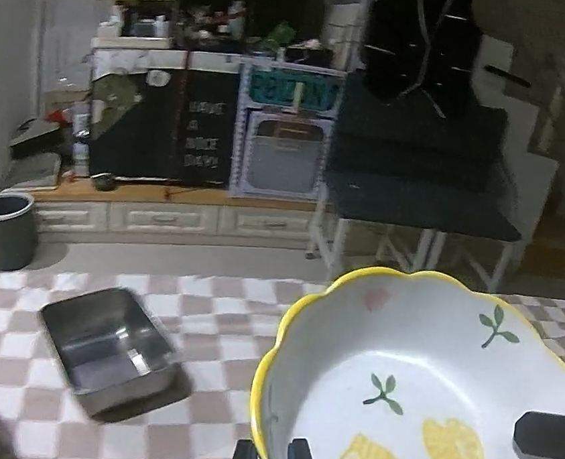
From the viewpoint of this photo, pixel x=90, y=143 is 204 cm away.
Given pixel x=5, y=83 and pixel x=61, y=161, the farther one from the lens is pixel x=61, y=161.
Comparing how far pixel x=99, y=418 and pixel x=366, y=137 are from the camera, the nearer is pixel x=99, y=418.
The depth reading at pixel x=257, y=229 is 225 cm.
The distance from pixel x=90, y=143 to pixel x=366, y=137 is 116 cm.
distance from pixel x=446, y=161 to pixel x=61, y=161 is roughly 174 cm
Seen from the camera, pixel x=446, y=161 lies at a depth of 215 cm.
